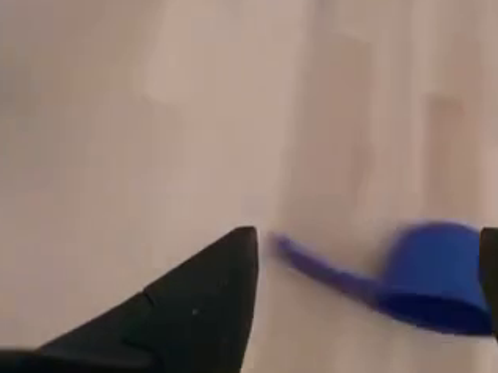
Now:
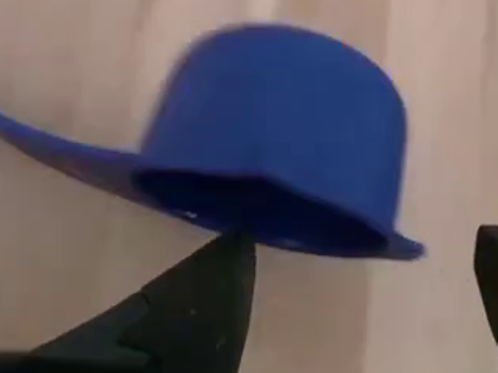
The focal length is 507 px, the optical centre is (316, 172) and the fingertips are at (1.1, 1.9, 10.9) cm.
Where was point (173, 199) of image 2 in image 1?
[402, 310]
